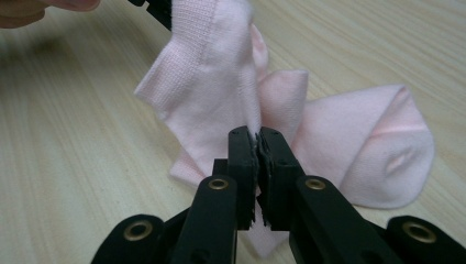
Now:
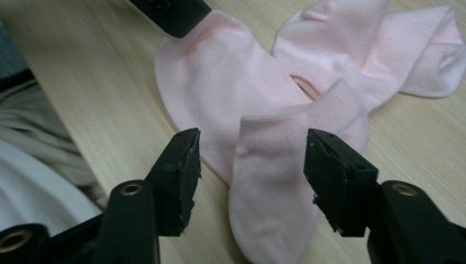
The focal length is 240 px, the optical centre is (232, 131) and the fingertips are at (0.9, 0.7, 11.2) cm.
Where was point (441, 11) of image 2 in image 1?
[389, 93]
